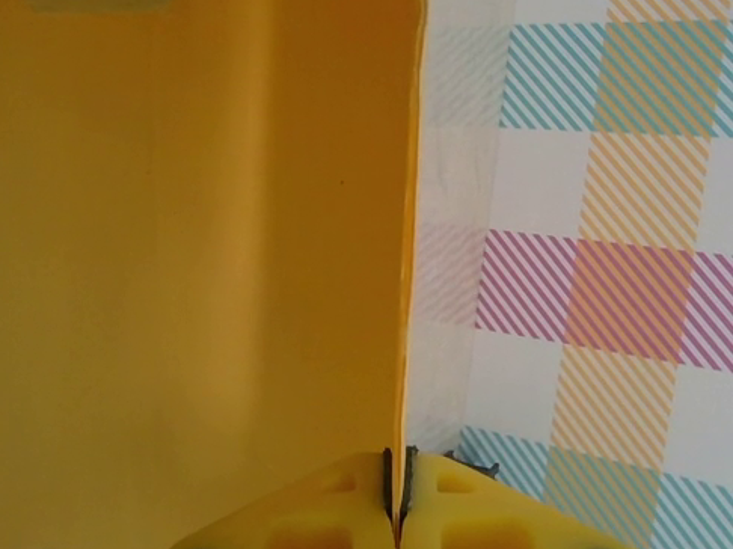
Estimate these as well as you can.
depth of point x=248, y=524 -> Point x=248, y=524 sits about 2.8 inches away.
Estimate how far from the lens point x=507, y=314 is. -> Point x=507, y=314 sits about 20.0 inches away.
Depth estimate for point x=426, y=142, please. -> 14.2 inches.
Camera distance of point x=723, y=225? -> Depth: 17.0 inches.
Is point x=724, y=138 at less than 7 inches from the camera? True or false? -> false
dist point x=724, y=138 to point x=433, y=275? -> Close to 9.7 inches.
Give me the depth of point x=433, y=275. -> The depth is 16.0 inches.
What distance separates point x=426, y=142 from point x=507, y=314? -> Around 8.1 inches, point to point.
